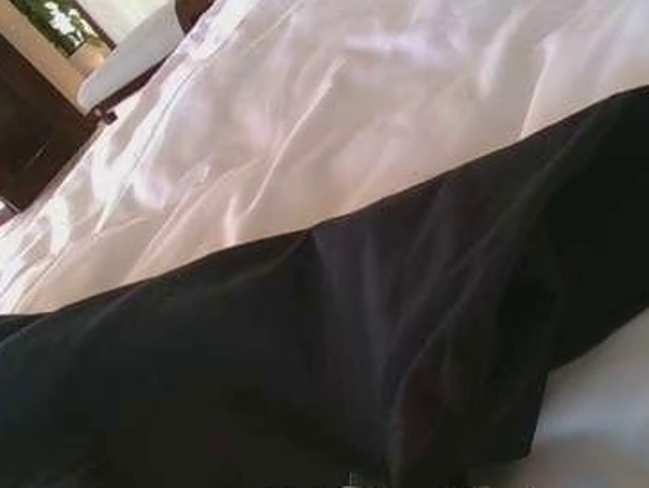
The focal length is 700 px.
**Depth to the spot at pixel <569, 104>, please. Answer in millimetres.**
Approximately 293 millimeters.

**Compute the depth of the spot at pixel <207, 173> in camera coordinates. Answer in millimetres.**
The spot at pixel <207, 173> sits about 540 millimeters away.

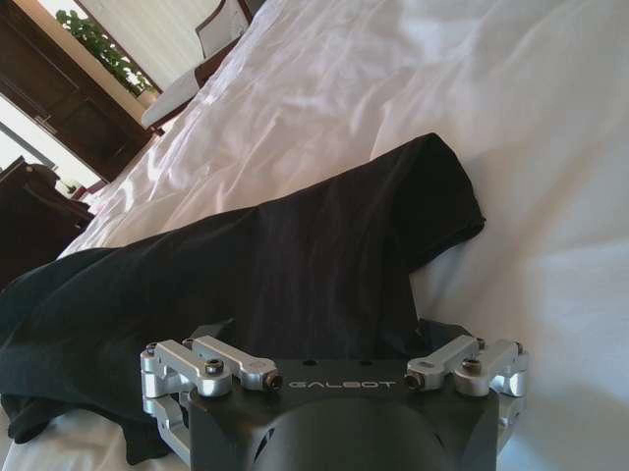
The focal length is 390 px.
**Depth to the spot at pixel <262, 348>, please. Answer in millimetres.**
Approximately 233 millimeters.

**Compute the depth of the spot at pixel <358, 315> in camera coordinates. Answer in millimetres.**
The spot at pixel <358, 315> sits about 192 millimeters away.

